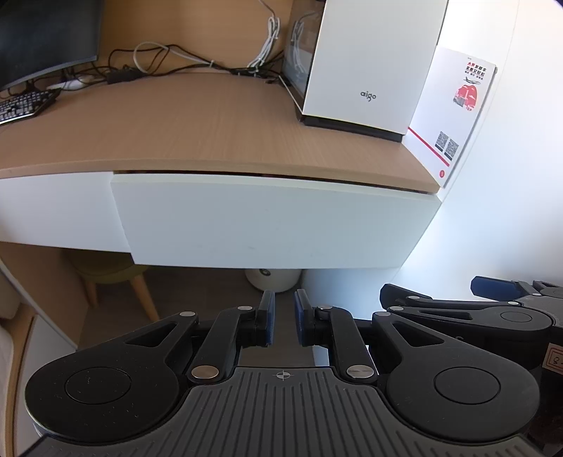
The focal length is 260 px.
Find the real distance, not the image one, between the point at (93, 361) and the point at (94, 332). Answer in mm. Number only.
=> 1205
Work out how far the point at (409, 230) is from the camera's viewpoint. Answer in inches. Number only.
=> 16.1
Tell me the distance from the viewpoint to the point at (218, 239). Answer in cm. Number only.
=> 37.4
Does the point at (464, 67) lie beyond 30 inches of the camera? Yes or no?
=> No.
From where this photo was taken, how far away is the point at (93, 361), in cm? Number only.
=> 5.2
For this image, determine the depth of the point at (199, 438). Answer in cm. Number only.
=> 3.7
